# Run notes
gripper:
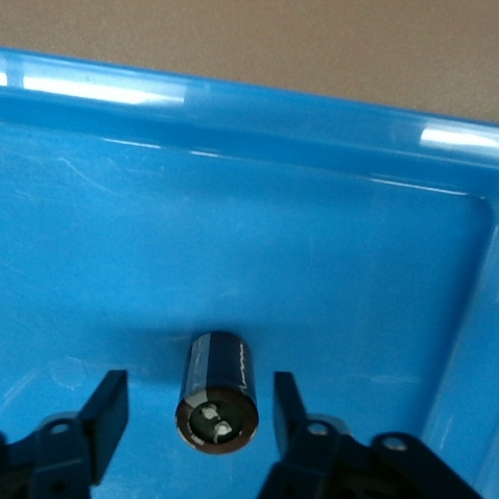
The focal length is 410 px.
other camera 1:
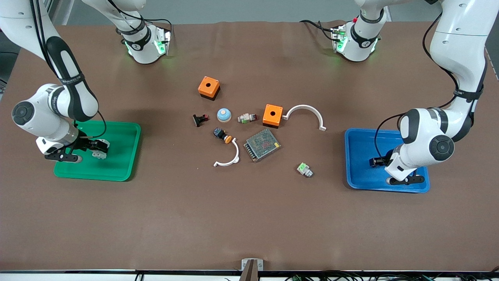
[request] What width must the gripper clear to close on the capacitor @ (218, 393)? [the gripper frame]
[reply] Around 26 mm.
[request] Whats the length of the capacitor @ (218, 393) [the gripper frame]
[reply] Around 49 mm.
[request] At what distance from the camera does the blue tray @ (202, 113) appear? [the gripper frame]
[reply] Around 129 mm.
